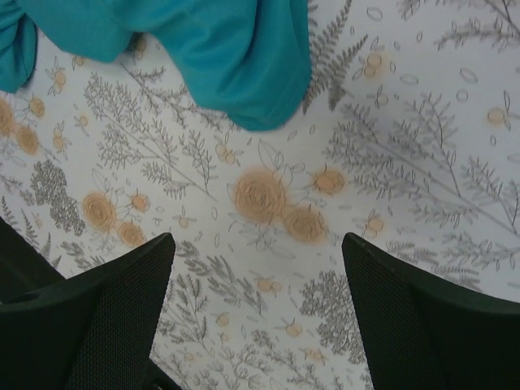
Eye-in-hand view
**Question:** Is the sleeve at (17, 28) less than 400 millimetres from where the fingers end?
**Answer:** yep

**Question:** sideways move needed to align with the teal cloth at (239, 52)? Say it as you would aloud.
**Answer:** twelve millimetres to the left

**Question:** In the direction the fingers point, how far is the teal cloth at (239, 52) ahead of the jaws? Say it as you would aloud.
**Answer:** one hundred eight millimetres

